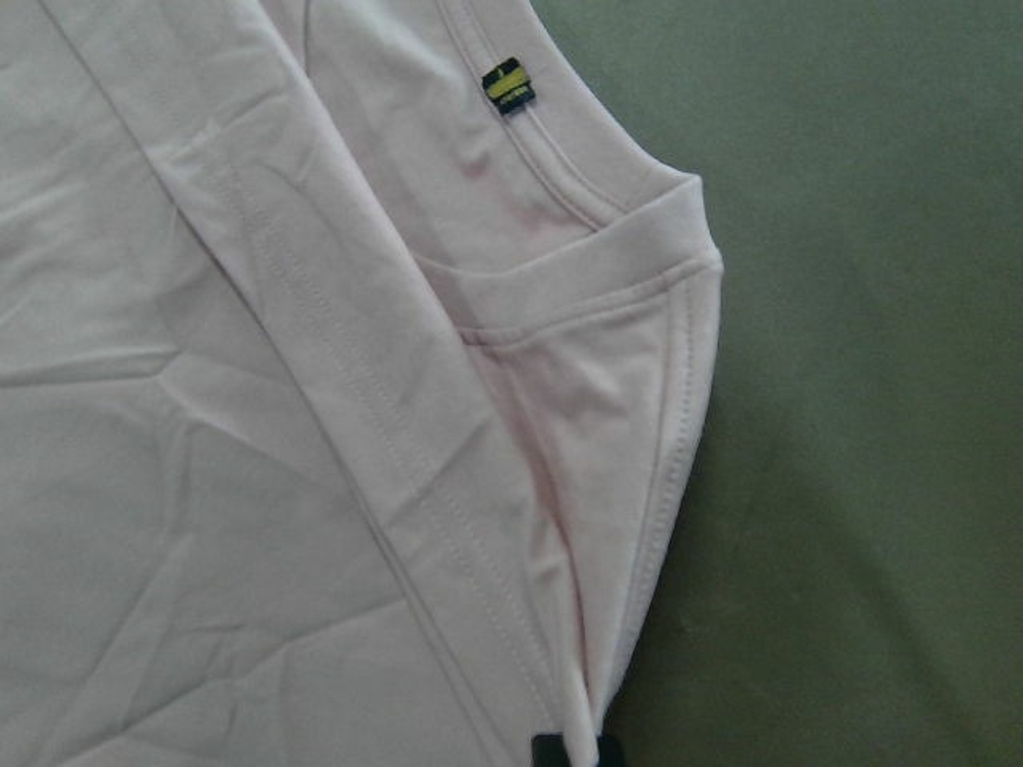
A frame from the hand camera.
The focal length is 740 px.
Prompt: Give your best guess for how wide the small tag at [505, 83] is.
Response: ~1.3 centimeters

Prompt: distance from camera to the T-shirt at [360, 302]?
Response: ~21.3 centimeters

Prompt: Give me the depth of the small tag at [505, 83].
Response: ~21.9 centimeters

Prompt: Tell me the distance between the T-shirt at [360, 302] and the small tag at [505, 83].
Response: ~7.8 centimeters

